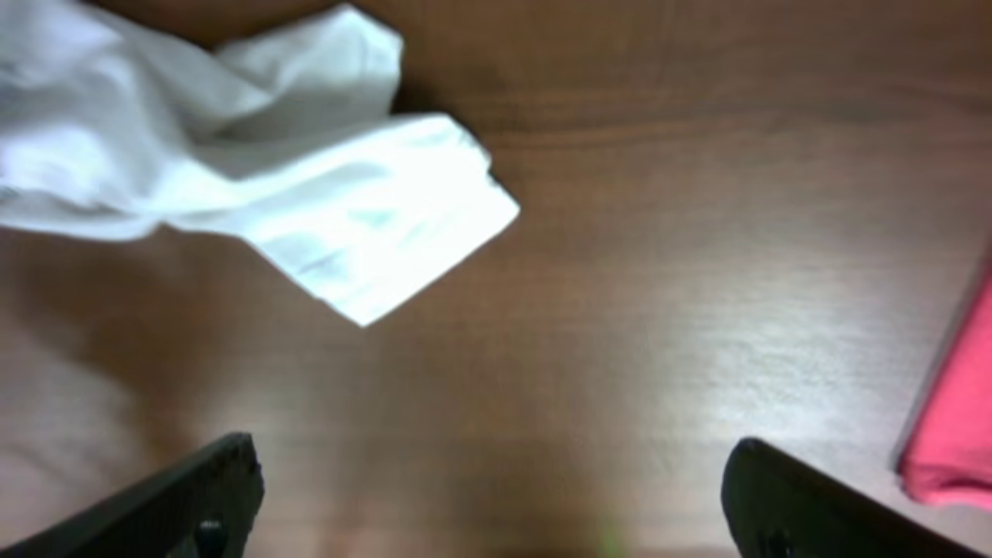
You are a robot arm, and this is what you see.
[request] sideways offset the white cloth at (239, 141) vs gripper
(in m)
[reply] Looks like 0.140 m left.
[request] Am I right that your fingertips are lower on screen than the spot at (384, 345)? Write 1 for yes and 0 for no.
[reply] 1.
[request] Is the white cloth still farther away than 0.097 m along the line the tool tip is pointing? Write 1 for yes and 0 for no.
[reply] 1
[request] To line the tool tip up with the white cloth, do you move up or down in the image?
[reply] Up in the wrist-cam view.
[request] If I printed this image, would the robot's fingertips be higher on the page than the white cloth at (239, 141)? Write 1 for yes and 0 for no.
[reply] 0.
